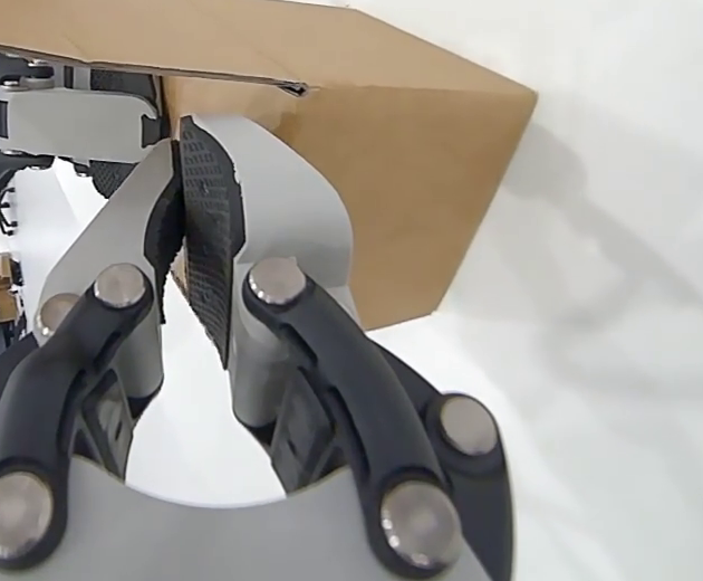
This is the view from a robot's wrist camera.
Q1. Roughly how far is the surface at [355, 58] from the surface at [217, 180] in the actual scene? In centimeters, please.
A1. About 6 cm.

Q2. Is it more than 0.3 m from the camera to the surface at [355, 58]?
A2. No.

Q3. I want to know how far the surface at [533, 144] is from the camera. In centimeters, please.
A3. About 16 cm.

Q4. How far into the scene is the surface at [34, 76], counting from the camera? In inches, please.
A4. About 6 in.

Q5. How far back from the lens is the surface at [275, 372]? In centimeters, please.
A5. About 9 cm.

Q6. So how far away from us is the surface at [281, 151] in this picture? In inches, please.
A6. About 4 in.

